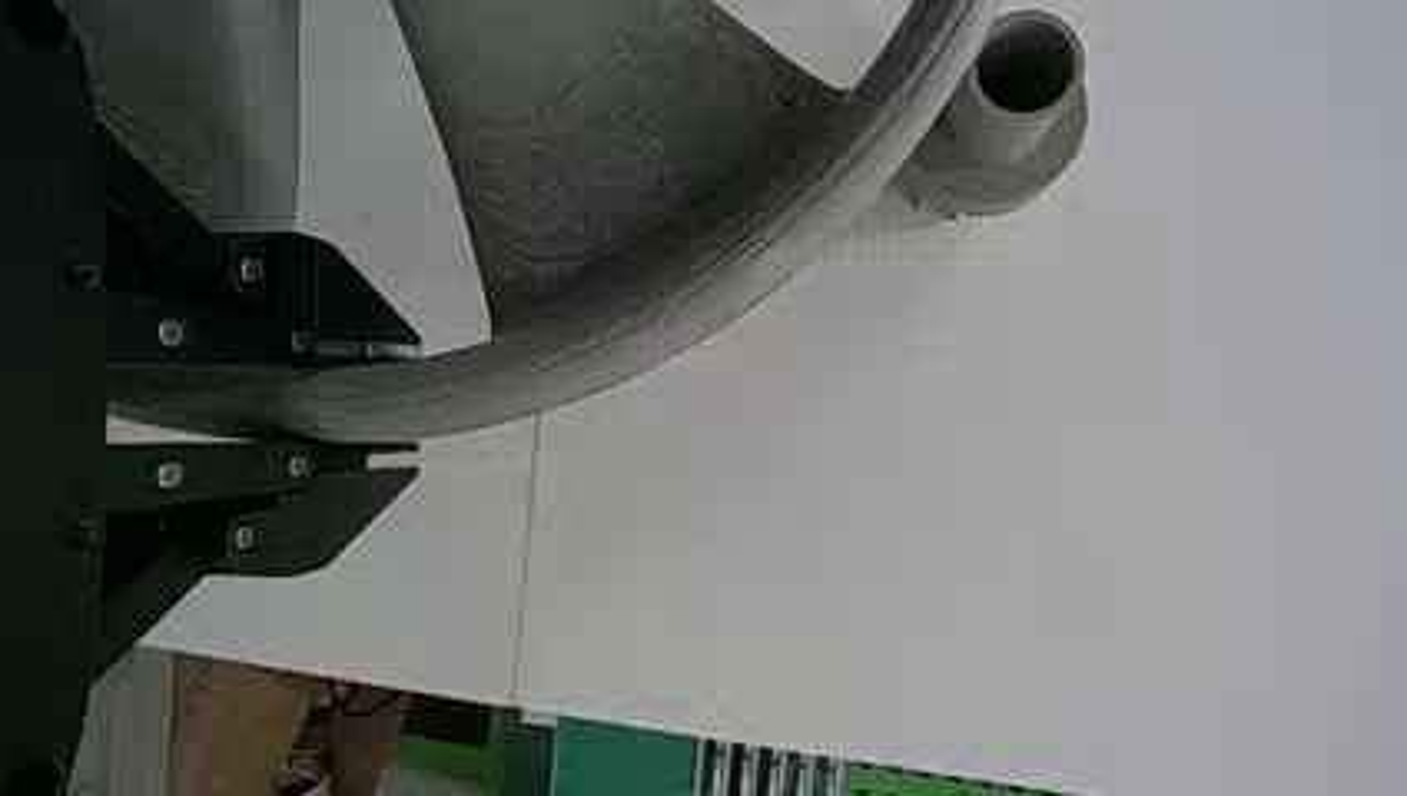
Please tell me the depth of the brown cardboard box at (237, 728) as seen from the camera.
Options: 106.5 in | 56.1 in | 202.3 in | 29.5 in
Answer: 29.5 in
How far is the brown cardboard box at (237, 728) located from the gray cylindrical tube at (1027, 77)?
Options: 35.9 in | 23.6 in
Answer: 35.9 in
